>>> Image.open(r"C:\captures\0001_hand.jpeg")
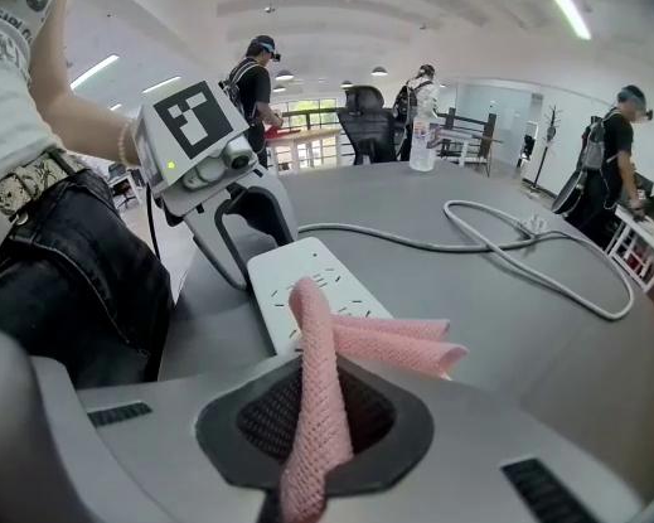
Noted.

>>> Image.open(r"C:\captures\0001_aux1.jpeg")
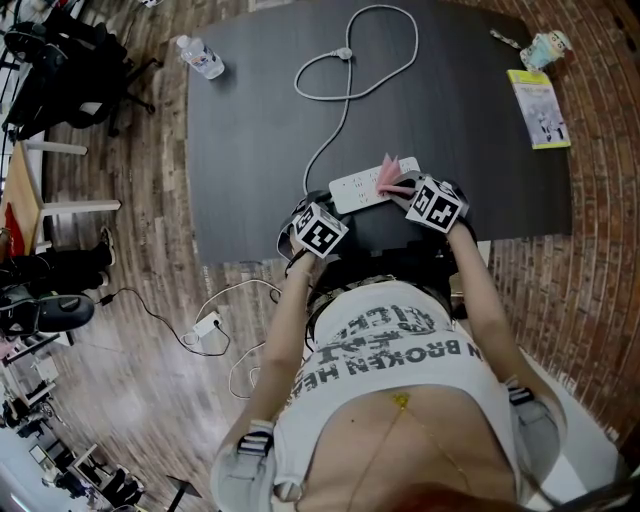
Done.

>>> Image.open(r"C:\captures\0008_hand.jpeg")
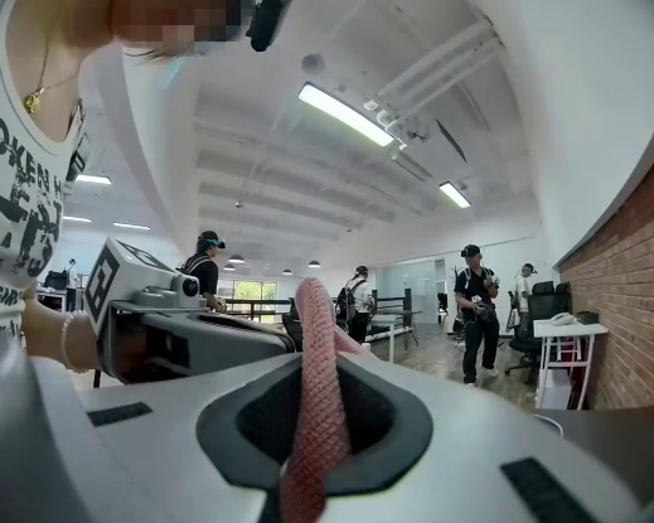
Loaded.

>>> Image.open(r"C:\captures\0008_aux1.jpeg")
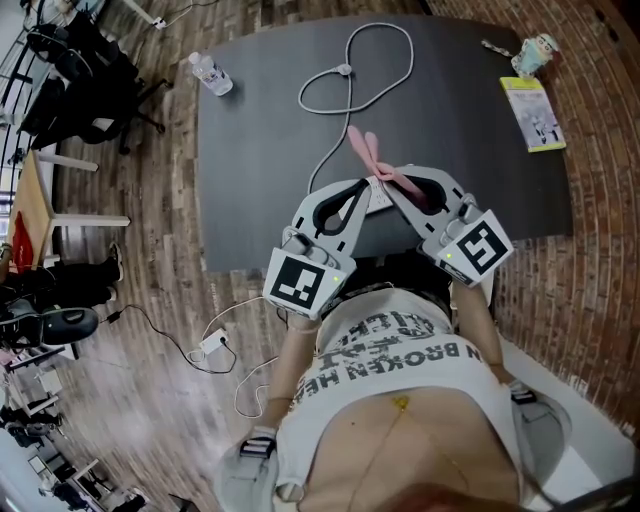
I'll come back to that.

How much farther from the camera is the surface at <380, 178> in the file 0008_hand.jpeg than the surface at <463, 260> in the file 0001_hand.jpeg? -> 136.7 inches.
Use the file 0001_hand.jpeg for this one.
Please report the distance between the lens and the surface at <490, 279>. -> Around 7.3 inches.
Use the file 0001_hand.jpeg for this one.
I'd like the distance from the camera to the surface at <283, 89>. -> Around 149.3 inches.
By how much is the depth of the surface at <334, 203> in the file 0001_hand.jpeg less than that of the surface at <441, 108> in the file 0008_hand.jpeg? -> 55.4 inches.
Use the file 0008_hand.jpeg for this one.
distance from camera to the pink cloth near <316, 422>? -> Around 2.6 inches.
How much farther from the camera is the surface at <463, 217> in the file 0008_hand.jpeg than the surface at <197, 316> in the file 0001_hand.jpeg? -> 163.0 inches.
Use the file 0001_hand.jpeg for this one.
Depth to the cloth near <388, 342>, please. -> Around 4.7 inches.
